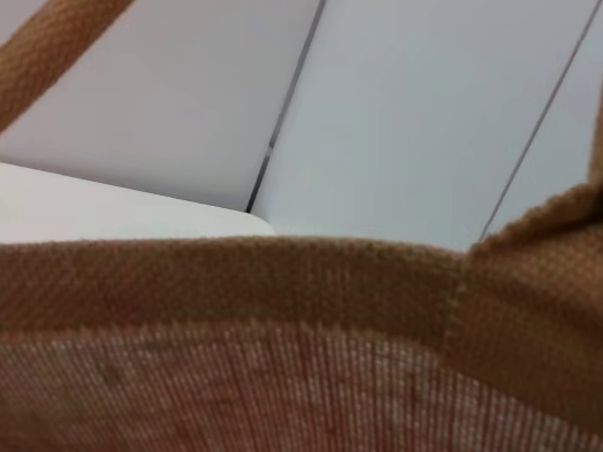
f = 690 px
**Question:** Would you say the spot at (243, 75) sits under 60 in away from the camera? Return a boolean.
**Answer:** True

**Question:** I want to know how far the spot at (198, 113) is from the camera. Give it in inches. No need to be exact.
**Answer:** By my estimate, the spot at (198, 113) is 32 in from the camera.

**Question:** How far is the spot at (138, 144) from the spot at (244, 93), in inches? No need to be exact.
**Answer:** The estimated distance from the spot at (244, 93) to the spot at (138, 144) is 5 in.

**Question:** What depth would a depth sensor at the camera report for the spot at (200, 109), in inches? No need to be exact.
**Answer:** Along the camera's viewing axis, the spot at (200, 109) is 32 in out.

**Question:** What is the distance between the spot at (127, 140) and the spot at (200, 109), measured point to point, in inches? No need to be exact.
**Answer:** The real-world distance between the spot at (127, 140) and the spot at (200, 109) is approximately 4 in.

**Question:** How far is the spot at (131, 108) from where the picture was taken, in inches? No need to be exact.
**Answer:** Relative to the camera, the spot at (131, 108) sits at a depth of 32 in.

